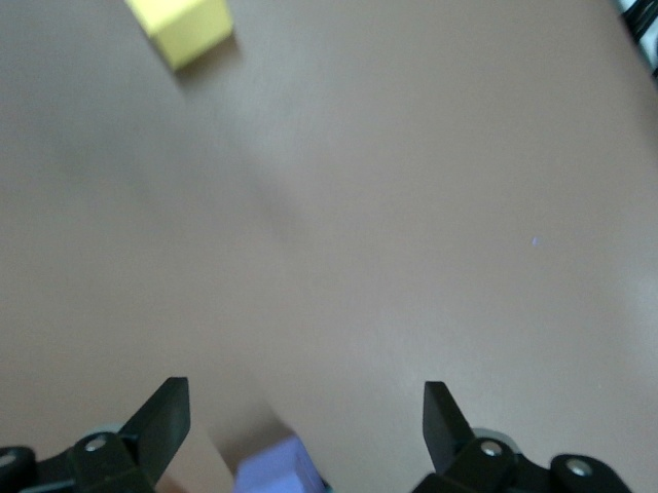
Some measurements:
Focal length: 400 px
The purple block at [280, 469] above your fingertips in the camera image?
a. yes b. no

b.

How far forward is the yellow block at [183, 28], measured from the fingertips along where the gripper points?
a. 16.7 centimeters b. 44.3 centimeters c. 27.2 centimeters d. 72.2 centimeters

a.

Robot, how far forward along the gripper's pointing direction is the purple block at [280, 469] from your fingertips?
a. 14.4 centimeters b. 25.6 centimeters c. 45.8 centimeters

a.

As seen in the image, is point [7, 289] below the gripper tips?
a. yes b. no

b.

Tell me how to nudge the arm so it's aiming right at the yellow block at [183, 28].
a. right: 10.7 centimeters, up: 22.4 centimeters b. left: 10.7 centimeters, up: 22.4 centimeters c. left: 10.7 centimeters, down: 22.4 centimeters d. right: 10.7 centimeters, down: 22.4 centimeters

b.

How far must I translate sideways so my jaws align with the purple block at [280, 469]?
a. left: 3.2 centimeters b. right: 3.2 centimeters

a.

